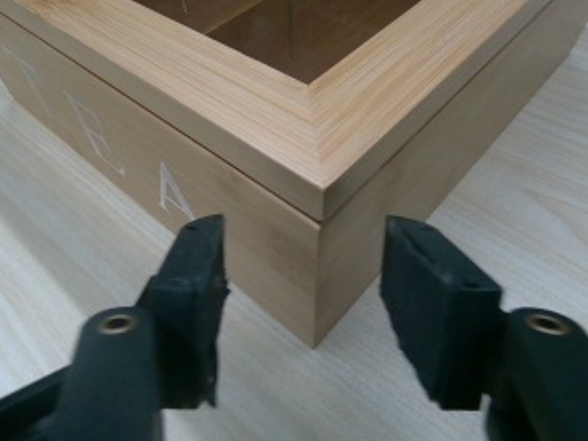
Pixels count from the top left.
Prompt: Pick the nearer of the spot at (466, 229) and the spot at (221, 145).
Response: spot at (221, 145)

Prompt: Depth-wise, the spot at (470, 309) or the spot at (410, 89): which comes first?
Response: spot at (470, 309)

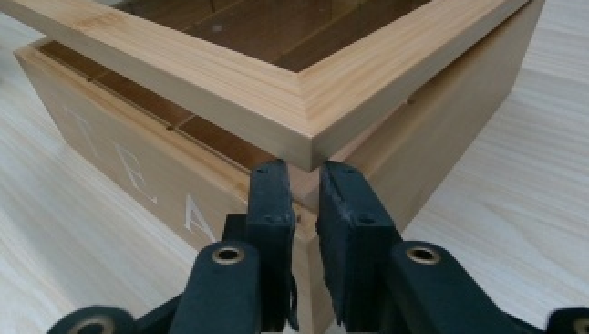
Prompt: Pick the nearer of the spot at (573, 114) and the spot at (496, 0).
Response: spot at (496, 0)

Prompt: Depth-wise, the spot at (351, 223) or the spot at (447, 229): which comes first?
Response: spot at (351, 223)

